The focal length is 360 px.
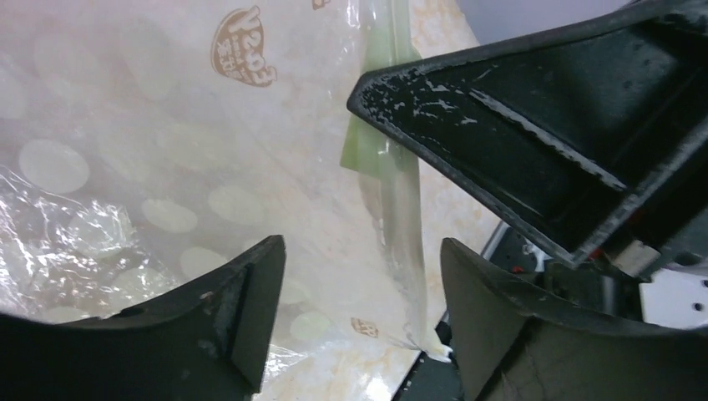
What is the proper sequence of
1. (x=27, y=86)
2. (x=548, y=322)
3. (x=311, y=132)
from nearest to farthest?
(x=548, y=322) → (x=27, y=86) → (x=311, y=132)

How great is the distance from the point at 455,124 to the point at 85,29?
26.4 centimetres

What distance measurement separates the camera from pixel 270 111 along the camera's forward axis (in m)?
0.306

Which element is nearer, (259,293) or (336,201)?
(259,293)

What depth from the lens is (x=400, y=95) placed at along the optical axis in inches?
4.24

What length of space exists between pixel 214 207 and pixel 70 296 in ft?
0.327

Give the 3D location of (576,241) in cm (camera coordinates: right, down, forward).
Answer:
(5.9, 1.1, 9.7)

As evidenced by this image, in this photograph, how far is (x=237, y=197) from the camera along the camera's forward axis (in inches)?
10.94

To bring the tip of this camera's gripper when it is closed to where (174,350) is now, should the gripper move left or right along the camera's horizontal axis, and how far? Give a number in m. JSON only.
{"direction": "left", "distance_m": 0.033}

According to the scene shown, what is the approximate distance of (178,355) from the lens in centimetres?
6.5

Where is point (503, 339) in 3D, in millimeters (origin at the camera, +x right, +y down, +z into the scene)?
(32, 31, 81)

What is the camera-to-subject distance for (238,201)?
0.278m

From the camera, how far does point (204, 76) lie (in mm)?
278

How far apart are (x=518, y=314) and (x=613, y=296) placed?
0.298 meters

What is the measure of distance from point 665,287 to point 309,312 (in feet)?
0.967

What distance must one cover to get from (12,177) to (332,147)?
22.2 centimetres

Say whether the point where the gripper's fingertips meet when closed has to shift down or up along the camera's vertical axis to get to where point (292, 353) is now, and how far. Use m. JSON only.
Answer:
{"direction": "down", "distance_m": 0.101}

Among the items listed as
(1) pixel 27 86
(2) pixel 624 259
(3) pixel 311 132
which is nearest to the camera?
(2) pixel 624 259

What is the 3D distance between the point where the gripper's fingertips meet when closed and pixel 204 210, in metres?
0.161

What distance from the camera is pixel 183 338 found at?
0.067 meters

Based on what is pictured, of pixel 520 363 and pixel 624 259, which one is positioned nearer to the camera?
pixel 520 363

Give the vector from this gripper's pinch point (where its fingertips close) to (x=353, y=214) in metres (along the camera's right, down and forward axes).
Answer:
(-0.006, -0.007, 0.186)

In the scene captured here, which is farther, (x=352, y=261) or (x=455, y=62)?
(x=352, y=261)

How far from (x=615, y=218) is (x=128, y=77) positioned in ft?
0.946

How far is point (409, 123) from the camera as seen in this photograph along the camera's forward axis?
11.0 centimetres

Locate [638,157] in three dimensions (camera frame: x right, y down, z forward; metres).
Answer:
(0.071, -0.011, 0.091)

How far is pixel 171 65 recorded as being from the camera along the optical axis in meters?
0.265
